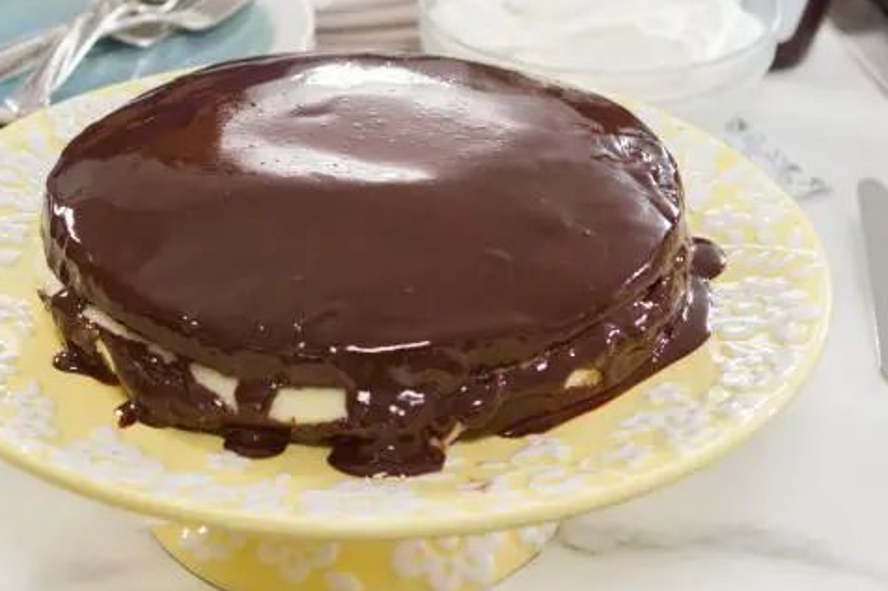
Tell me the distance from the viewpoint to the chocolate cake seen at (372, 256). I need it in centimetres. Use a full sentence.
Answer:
The chocolate cake seen at (372, 256) sits 71.5 centimetres from the camera.
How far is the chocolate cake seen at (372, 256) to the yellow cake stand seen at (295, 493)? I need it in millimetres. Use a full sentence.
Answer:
A straight line from the chocolate cake seen at (372, 256) to the yellow cake stand seen at (295, 493) would be 84 millimetres long.
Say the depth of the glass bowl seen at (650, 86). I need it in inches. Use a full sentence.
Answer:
Seen from the camera, the glass bowl seen at (650, 86) lies at a depth of 36.6 inches.
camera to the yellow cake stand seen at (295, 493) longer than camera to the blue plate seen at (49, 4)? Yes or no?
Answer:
no
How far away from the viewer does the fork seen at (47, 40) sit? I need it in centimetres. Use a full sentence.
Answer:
Seen from the camera, the fork seen at (47, 40) lies at a depth of 98.8 centimetres.
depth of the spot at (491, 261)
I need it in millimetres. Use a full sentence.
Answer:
The estimated depth of the spot at (491, 261) from the camera is 714 millimetres.
